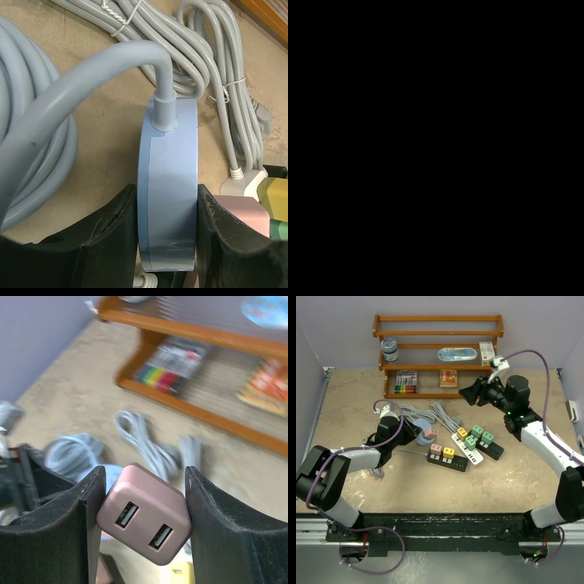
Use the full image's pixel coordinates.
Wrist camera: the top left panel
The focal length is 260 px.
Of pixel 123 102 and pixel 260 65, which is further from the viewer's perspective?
pixel 260 65

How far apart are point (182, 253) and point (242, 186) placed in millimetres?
159

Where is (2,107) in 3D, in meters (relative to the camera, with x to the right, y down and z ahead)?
(-0.062, -0.016, 0.124)

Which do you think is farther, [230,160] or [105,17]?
[230,160]

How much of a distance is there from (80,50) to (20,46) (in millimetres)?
52

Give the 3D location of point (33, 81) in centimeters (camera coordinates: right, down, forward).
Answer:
(-5.6, -3.2, 14.1)

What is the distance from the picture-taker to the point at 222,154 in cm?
27.5

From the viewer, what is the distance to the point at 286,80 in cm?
37.1

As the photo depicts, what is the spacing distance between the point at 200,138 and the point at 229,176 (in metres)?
0.064

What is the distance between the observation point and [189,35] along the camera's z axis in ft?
0.624

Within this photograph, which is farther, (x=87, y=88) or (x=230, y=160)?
(x=230, y=160)

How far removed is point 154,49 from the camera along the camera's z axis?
0.080 metres

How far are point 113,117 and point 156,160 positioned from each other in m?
0.089

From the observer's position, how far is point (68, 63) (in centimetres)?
18.1

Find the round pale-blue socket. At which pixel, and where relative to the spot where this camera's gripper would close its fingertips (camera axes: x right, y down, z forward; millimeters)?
[168, 156], offset (-2, -21, -27)

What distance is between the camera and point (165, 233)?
0.118 meters

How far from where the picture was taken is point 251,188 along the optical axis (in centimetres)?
25.6

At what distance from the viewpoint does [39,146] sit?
0.071m
